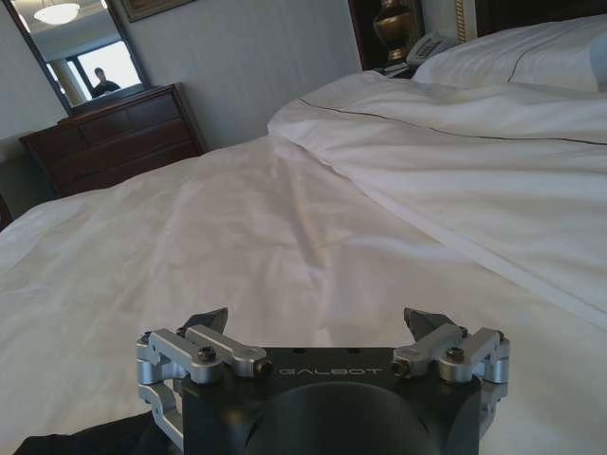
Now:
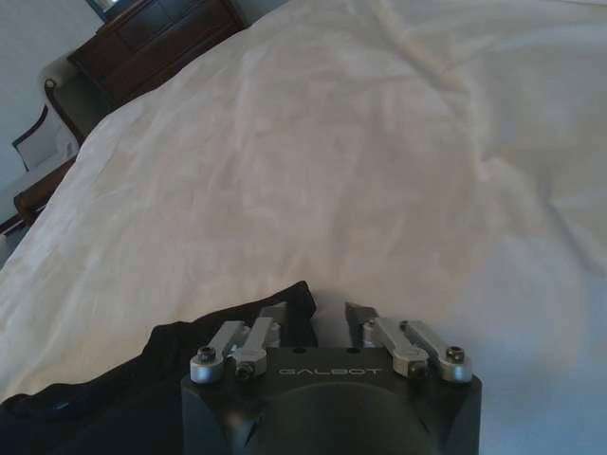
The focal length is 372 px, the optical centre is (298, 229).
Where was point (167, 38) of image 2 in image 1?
[125, 141]
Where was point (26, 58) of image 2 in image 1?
out of view
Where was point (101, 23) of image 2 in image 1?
[65, 115]
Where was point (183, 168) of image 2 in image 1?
[97, 281]
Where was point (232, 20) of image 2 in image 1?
[191, 140]
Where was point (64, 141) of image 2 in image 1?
out of view
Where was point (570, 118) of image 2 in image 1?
[375, 308]
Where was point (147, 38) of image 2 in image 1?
[106, 137]
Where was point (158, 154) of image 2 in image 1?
[79, 261]
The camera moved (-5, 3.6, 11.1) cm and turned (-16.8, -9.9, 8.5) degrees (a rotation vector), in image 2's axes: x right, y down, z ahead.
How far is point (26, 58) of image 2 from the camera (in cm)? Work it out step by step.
Same point in image 1: out of view, so can't triangulate
Estimated depth: about 289.0 cm
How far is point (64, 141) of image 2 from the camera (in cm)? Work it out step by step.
Same point in image 1: out of view, so can't triangulate
Estimated depth: about 276.8 cm
